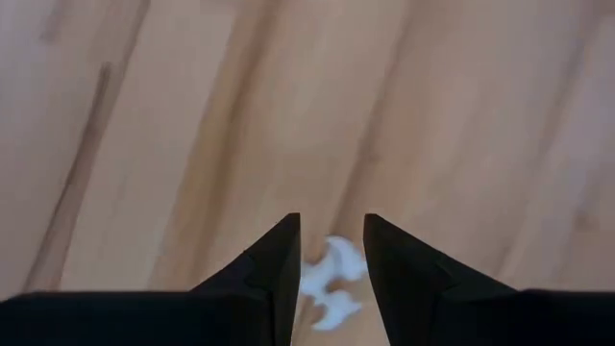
At what distance from the camera does the spot at pixel (517, 234) appear? Answer in inches. Answer in a sentence.
From where the picture was taken, the spot at pixel (517, 234) is about 9.0 in away.
In terms of distance from the camera, by what margin does the spot at pixel (437, 209) exceed the spot at pixel (99, 164)? Answer in inches. Answer in a sentence.
The additional distance from the camera to the spot at pixel (437, 209), beyond the spot at pixel (99, 164), is 1.9 in.
For my depth test, please say which of the spot at pixel (510, 255) and the white trinket @ (343, 260) is the farther object. Answer in a sentence.
From the camera's viewpoint, the farther of the spot at pixel (510, 255) and the white trinket @ (343, 260) is the spot at pixel (510, 255).
How far back from the lens is the spot at pixel (474, 172)? Answer in inches. Answer in a sentence.
Seen from the camera, the spot at pixel (474, 172) lies at a depth of 8.4 in.
is the camera less than 5 in away from the spot at pixel (376, 26)
(Y/N)
N.
distance from camera to the spot at pixel (251, 210)? Answer in inches. Answer in a sentence.
The depth of the spot at pixel (251, 210) is 7.2 in.
